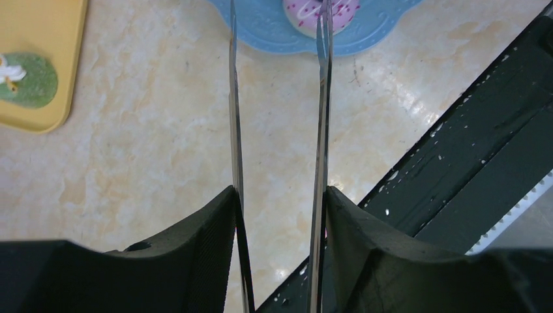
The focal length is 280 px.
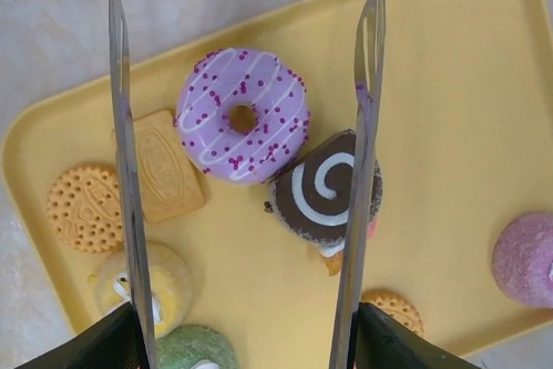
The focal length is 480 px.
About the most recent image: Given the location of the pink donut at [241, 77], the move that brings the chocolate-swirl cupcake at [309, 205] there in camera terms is 3.5 cm left, 6.1 cm up and 1.0 cm back.
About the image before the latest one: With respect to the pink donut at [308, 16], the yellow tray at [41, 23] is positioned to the left in the frame.
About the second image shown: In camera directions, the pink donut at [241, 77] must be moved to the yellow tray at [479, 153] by 13.8 cm right, 2.7 cm down and 4.5 cm forward.
